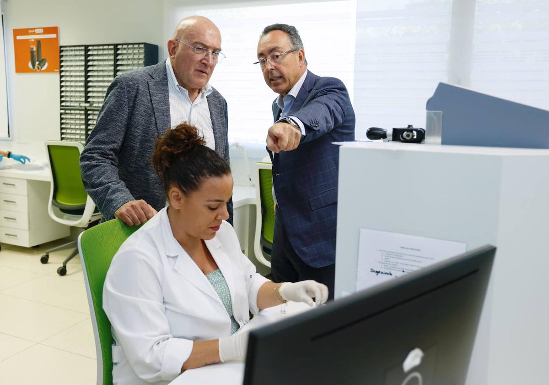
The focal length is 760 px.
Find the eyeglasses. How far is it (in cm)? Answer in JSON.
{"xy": [205, 51], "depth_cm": 276.0}
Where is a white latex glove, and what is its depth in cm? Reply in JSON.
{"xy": [304, 292], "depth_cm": 230.1}
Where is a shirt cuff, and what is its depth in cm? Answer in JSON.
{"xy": [175, 357], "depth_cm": 208.7}
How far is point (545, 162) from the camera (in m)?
1.73
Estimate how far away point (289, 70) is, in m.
2.85
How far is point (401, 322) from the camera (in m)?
1.44
